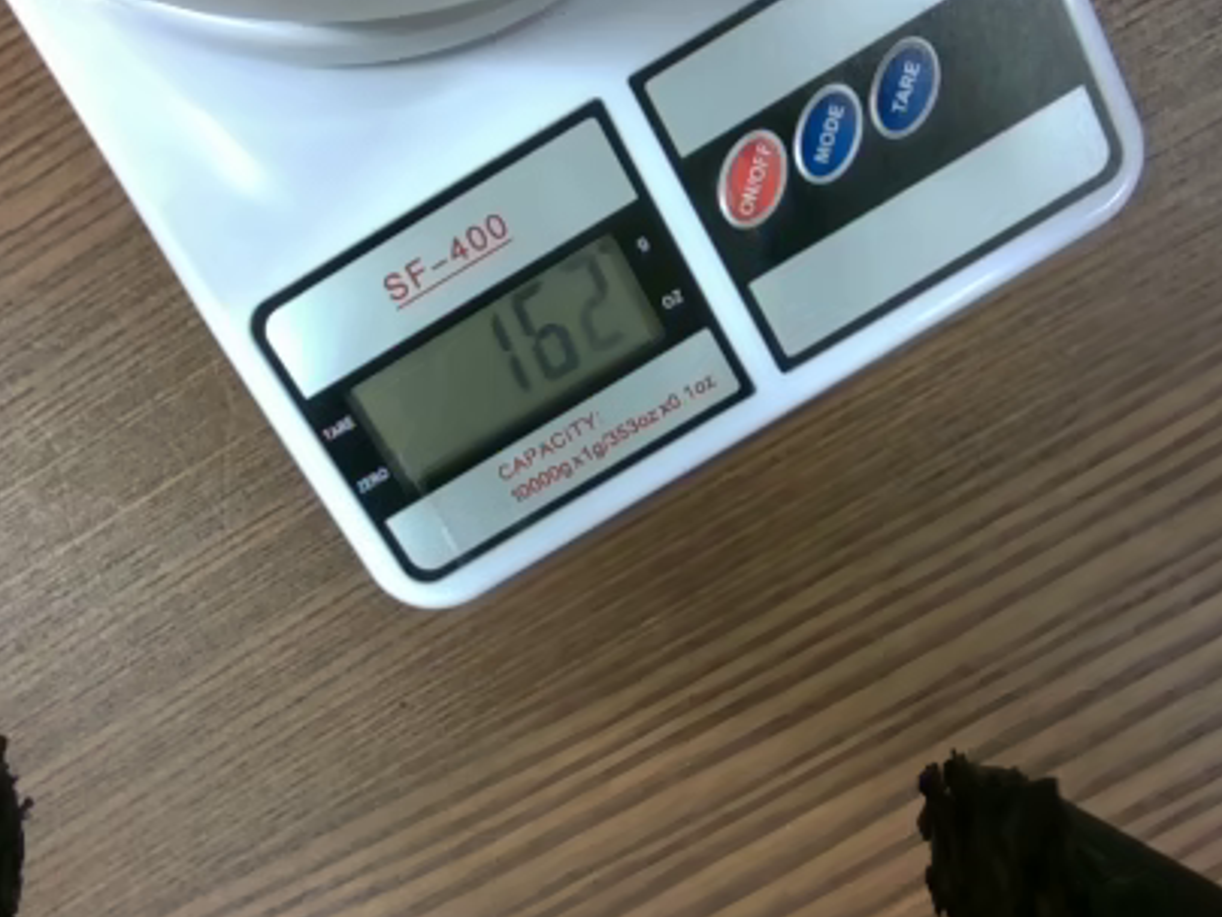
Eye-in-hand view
Question: The gripper's maximum opening is 4 cm. Is the display narrow enough to go between the fingers?
Answer: yes

Question: Where the scale at [552, 243] currently is, that's where the display at [491, 373] should go; what's the move in the camera's left/right, up/down and forward/back directions? Measure in centimetres. Count right and up and forward as positive.
Answer: +1.0, +2.1, -0.4

